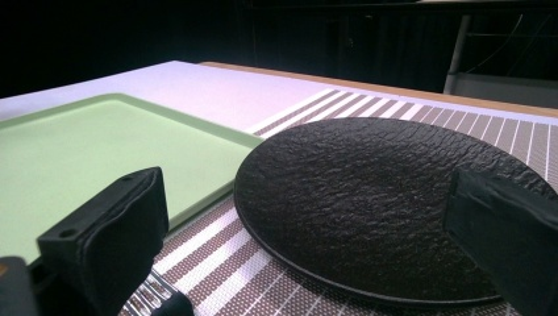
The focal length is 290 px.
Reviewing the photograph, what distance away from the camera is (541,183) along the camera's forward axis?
0.18 m

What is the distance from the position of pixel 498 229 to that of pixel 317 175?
16.5 centimetres

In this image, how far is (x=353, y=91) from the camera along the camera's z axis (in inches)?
17.44

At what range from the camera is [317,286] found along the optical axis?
156mm

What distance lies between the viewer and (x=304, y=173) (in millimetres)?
234

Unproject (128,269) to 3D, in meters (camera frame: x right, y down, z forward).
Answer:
(-0.036, 0.027, 0.068)

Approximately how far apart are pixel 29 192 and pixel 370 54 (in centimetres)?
173.1

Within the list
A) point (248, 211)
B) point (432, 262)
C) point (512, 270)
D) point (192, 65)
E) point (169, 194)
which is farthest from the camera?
point (192, 65)

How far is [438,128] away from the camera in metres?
0.26

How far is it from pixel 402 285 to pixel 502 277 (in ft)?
0.23

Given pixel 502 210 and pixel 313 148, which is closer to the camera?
pixel 502 210

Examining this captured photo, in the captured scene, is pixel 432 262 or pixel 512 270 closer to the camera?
pixel 512 270

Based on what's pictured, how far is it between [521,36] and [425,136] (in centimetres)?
161.1

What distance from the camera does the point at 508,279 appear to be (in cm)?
6.7

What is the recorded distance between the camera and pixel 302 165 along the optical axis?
243mm

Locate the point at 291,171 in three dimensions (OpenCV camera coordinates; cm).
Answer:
(1.1, 1.1, 23.4)

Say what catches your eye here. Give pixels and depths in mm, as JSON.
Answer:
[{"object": "fork tines", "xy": [155, 290], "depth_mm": 160}, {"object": "plate", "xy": [375, 198], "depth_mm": 205}]

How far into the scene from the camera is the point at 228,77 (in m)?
0.57
